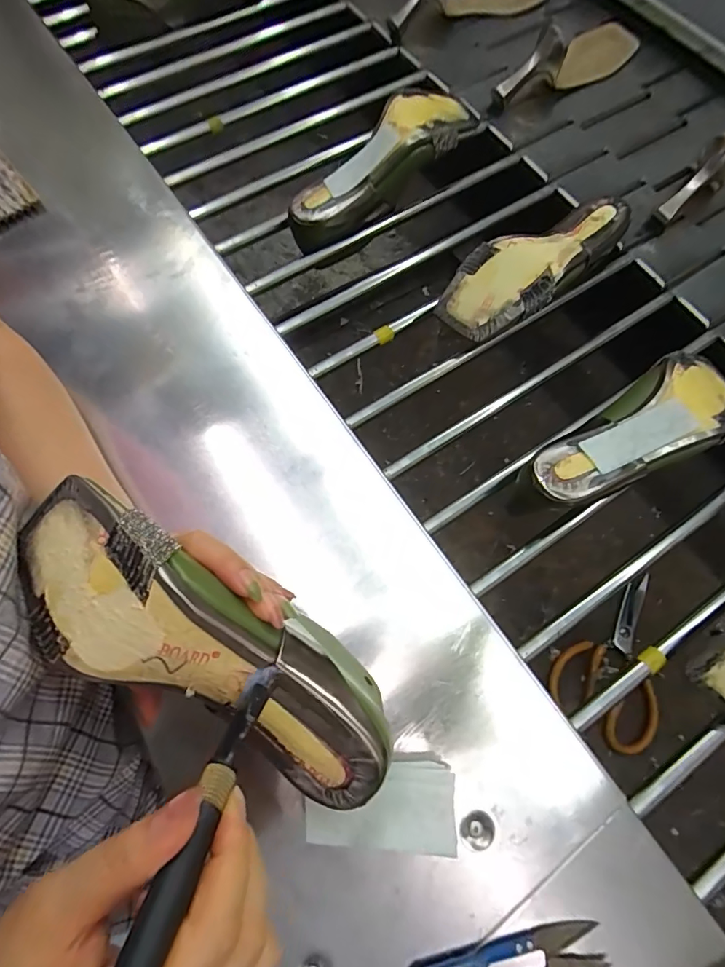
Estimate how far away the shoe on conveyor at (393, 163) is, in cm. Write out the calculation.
Edge pixels: (295, 242), (459, 101)
Actual size parallel to the image plane: about 23.5 cm
Apparent size = sqrt((459 - 295)^2 + (242 - 101)^2) = 216 px
Focal length: about 460 px
Distance = focal length * actual size / apparent size = 460 * 23.5 / 216 = 50.0 cm
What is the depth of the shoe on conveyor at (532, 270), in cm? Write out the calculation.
Edge pixels: (439, 319), (627, 204)
Actual size parallel to the image plane: about 22.4 cm
Apparent size = sqrt((627 - 439)^2 + (319 - 204)^2) = 220 px
Distance = focal length * actual size / apparent size = 460 * 22.4 / 220 = 46.8 cm
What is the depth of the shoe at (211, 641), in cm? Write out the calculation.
Edge pixels: (18, 537), (389, 767)
Actual size parallel to the image plane: about 22.0 cm
Apparent size = sqrt((389 - 18)^2 + (767 - 537)^2) = 437 px
Distance = focal length * actual size / apparent size = 460 * 22.0 / 437 = 23.2 cm
